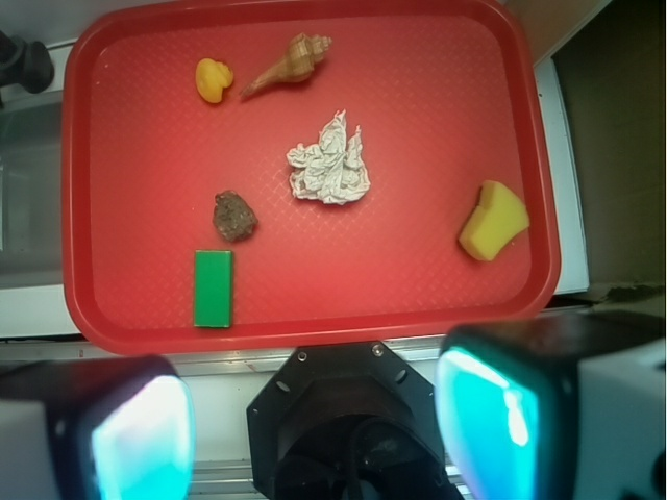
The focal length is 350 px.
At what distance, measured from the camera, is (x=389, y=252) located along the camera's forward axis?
31.9cm

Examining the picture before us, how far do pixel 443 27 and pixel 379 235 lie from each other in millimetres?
227

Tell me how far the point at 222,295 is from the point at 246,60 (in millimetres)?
229

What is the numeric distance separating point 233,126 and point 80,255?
0.611ft

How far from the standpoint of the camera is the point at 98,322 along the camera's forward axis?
303 mm

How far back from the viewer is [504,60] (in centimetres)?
33.3

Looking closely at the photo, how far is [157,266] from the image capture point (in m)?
0.316

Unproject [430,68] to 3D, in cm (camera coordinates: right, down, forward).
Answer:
(11.3, -18.6, 33.2)

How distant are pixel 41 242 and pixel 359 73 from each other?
362 mm

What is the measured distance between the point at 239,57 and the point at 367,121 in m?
0.142

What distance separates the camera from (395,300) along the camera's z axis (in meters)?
0.315

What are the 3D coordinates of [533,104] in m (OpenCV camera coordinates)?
(0.207, -0.144, 0.315)

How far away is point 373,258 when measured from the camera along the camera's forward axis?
1.044 ft

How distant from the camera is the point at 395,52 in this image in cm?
33.3

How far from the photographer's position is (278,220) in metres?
0.319

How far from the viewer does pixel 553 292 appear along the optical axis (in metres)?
0.302

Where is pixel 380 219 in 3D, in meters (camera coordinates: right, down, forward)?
(0.060, -0.033, 0.321)

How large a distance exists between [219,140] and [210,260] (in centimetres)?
11.7
